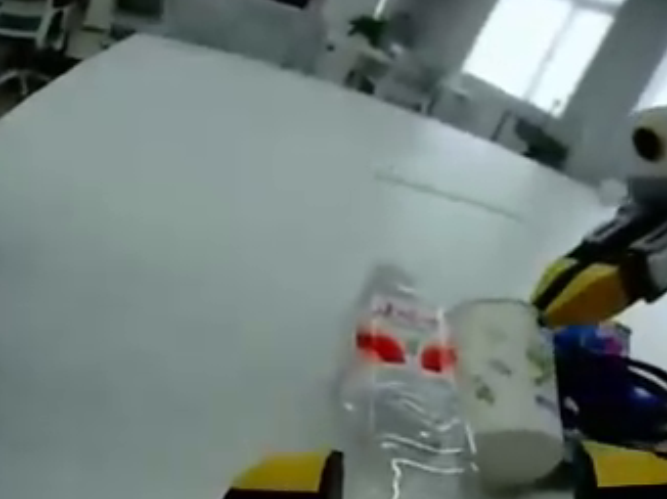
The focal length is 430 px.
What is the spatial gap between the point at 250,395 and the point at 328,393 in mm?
41

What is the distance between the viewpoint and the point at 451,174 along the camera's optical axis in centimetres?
68.1

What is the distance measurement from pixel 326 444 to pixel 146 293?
12.7cm

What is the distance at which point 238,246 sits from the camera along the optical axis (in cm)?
29.7

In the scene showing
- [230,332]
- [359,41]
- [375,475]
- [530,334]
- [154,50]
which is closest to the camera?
[375,475]

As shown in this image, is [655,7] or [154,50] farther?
[655,7]

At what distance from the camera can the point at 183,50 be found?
819 millimetres

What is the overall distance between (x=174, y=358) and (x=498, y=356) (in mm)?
154

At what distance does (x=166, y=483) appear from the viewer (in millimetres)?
142

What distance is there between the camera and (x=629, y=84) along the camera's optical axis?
2363mm

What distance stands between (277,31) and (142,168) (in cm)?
85.8

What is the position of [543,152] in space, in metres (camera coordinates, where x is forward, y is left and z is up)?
(2.839, -1.492, 0.731)

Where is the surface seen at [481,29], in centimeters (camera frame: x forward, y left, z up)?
(384.9, -138.5, 227.8)

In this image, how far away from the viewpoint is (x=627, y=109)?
236.6cm

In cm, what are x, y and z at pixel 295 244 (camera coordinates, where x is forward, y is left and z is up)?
(32.6, 2.9, 0.4)

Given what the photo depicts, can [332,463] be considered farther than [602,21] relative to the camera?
No

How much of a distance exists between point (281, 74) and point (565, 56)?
119.59 inches

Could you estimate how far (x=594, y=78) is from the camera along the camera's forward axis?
104.04 inches

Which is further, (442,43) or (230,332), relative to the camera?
(442,43)

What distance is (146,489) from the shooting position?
5.36 inches

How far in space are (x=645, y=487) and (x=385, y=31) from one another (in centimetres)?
385.2

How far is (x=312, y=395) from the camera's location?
207mm

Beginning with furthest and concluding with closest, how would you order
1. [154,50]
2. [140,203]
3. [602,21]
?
[602,21] → [154,50] → [140,203]
